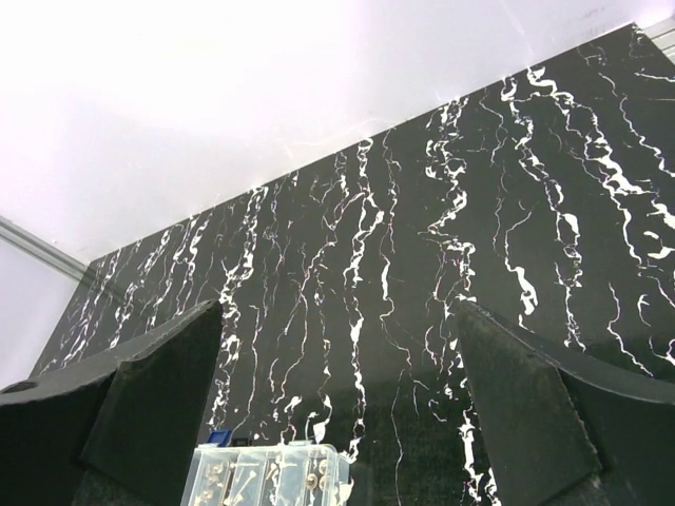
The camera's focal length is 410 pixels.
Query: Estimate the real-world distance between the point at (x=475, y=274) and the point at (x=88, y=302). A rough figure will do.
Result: 31 in
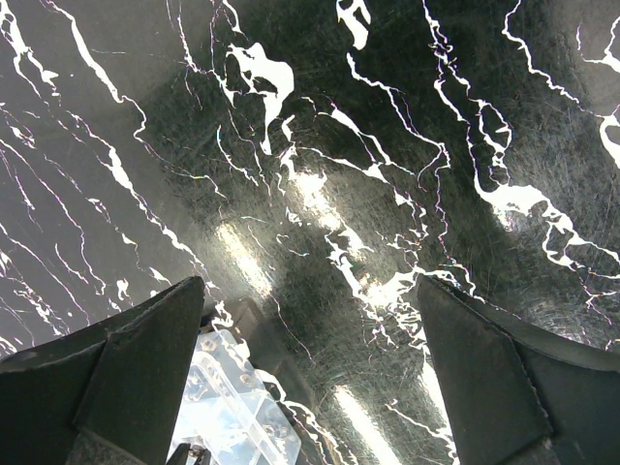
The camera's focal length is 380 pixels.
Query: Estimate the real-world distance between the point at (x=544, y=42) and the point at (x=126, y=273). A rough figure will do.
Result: 12 in
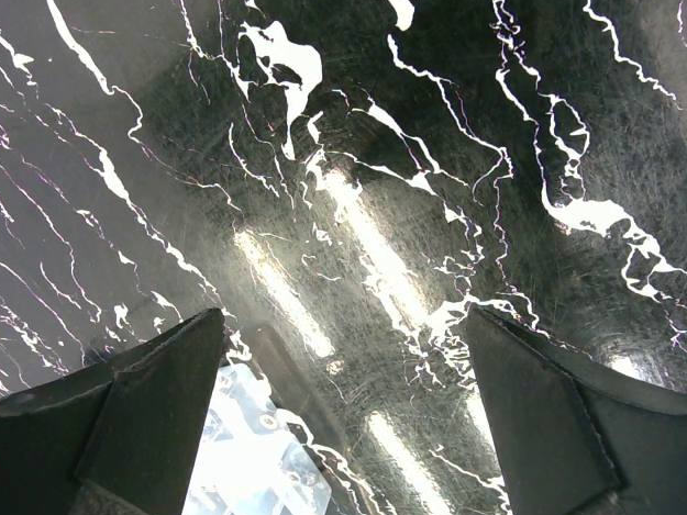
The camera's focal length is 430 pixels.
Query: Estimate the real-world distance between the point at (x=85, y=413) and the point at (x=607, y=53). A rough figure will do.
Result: 7 in
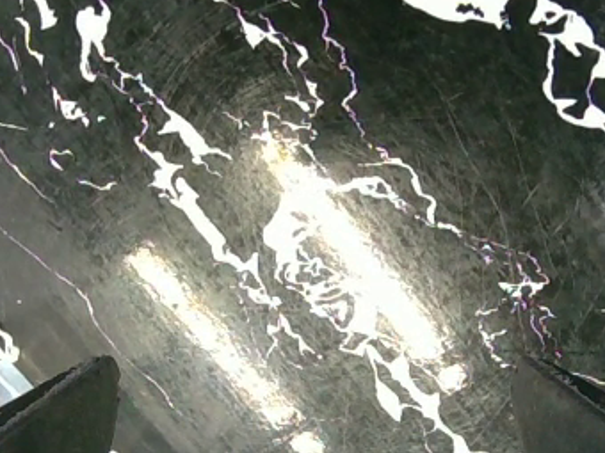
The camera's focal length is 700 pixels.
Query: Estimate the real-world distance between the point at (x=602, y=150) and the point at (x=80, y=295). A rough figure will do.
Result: 7 in
